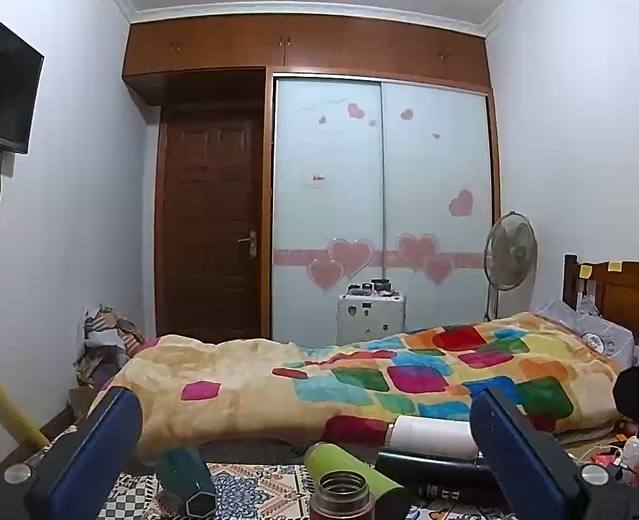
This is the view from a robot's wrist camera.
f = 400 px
Given the colourful blanket at column 372, row 377 and the point at column 436, row 477, return the one closer to the camera.
Answer:
The point at column 436, row 477
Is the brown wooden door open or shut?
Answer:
The brown wooden door is shut.
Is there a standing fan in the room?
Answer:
Yes, there is a fan standing near the right-hand wall.
Please verify whether the lens is less than 0.96 m from the point at column 188, row 482. Answer yes or no.
Answer:
Yes
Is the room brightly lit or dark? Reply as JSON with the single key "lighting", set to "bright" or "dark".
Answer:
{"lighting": "bright"}
